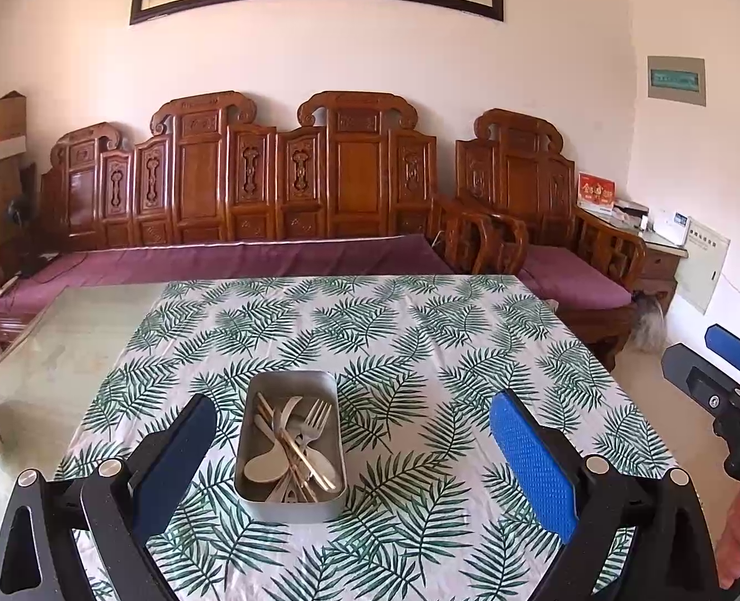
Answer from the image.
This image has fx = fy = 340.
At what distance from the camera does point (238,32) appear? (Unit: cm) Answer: 109.7 centimetres
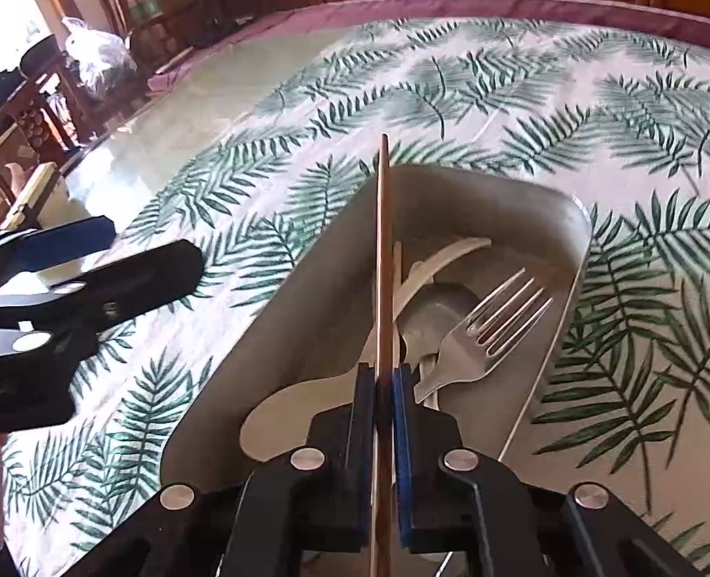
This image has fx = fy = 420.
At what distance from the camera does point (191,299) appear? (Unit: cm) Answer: 29.5 centimetres
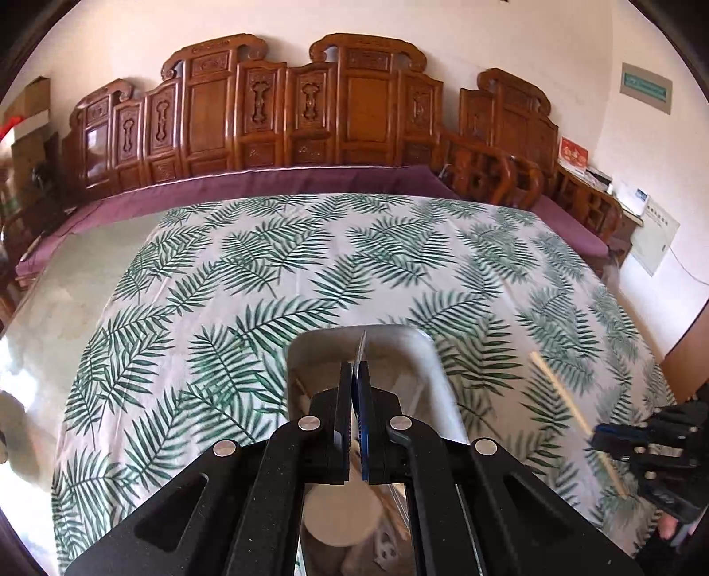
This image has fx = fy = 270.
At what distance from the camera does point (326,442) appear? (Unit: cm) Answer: 7.6 centimetres
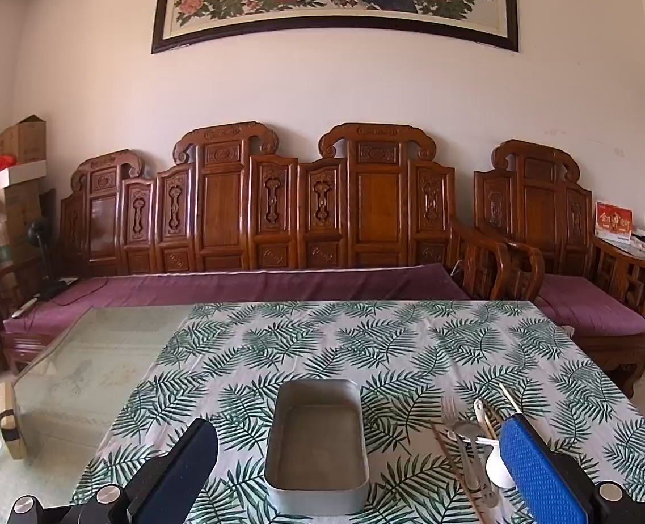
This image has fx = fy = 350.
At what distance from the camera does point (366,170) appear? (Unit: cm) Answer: 152.7 centimetres
